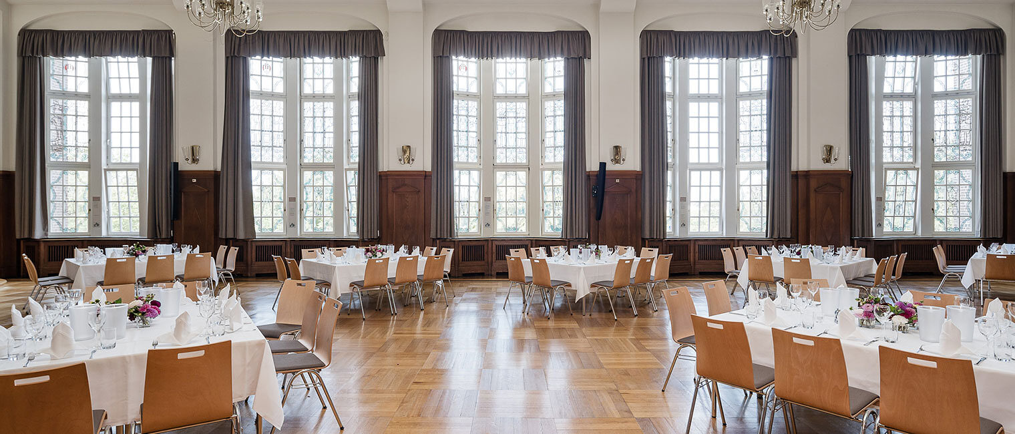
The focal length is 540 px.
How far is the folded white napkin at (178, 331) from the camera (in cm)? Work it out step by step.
Endpoints: (157, 343), (188, 311)
Real size ≈ 24.7 cm
Size in pixels = sqrt((188 - 157)^2 + (343 - 311)^2) = 45 px
Depth = focal length * real size / size in pixels = 540 * 24.7 / 45 = 296.4 cm
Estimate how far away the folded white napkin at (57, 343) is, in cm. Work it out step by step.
Endpoints: (69, 325), (52, 359)
Real size ≈ 18.6 cm
Size in pixels = sqrt((69 - 52)^2 + (359 - 325)^2) = 38 px
Depth = focal length * real size / size in pixels = 540 * 18.6 / 38 = 264.3 cm
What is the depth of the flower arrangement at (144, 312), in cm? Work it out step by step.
Endpoints: (127, 310), (161, 310)
Real size ≈ 20.8 cm
Size in pixels = 161 - 127 = 34 px
Depth = focal length * real size / size in pixels = 540 * 20.8 / 34 = 330.4 cm
